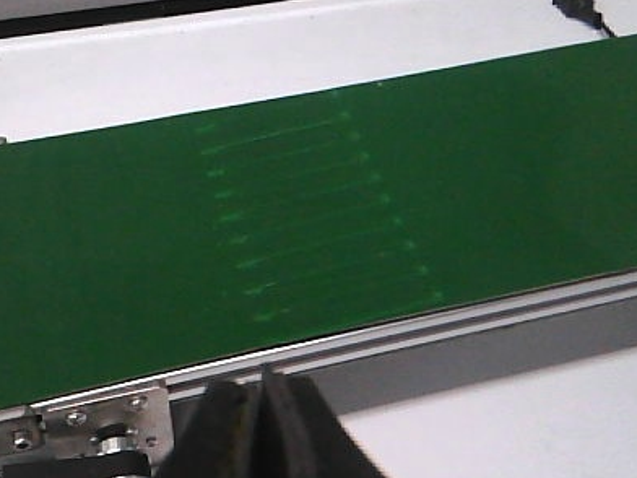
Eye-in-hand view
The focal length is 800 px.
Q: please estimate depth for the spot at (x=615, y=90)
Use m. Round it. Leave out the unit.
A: 0.45
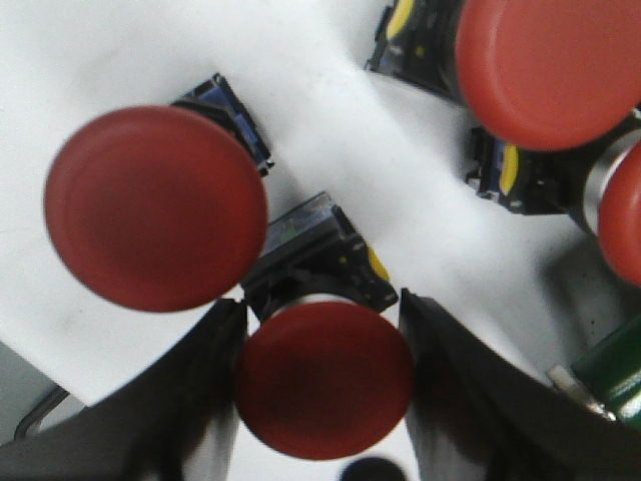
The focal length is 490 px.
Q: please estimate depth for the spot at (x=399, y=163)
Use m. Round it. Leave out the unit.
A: 0.17
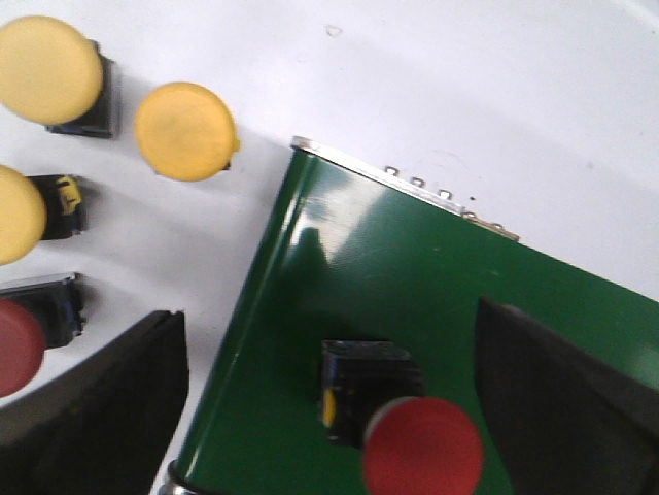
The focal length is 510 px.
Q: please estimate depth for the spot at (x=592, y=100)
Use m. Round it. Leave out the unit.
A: 0.32
